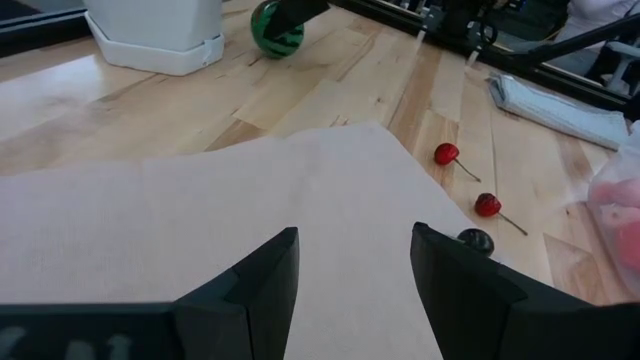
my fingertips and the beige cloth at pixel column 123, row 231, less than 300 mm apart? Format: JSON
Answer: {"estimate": true}
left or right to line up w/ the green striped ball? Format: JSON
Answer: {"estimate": "left"}
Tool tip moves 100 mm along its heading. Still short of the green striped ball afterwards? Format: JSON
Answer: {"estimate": true}
